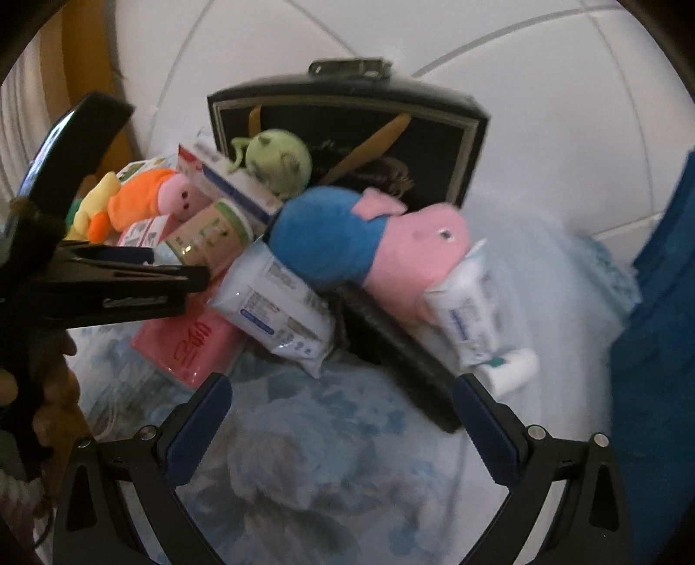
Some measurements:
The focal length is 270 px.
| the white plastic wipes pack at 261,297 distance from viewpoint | 19.0 centimeters |
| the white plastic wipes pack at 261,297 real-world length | 10.3 centimeters |
